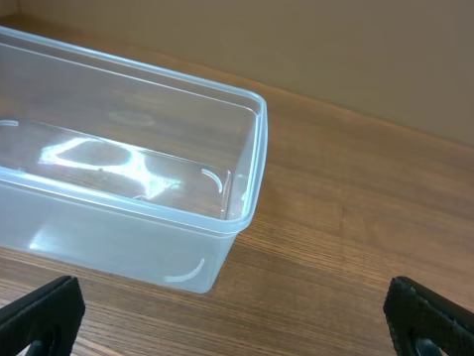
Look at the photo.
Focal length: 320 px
1. Give me the side offset to the container located at column 93, row 151, measured from the fingertips. Use a full sentence.
In the left-right direction, the container located at column 93, row 151 is displaced from the claw by 15.7 cm to the left.
2. depth of the container located at column 93, row 151
Use a full sentence.
In this image, the depth of the container located at column 93, row 151 is roughly 35.2 cm.
